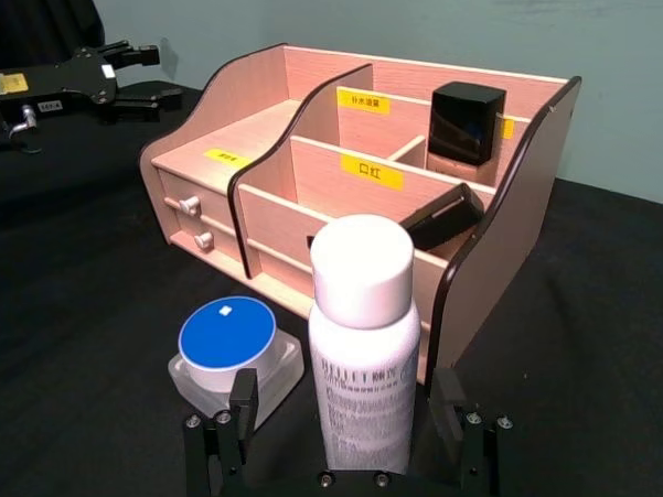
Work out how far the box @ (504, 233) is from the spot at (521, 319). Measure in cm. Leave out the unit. 7.7
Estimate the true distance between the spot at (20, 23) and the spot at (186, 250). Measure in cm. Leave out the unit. 79.9
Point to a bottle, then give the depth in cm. (363, 333), 14.9 cm
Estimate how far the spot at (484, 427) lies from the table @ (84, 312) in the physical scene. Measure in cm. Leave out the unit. 31.4
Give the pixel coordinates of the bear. Not in this picture.
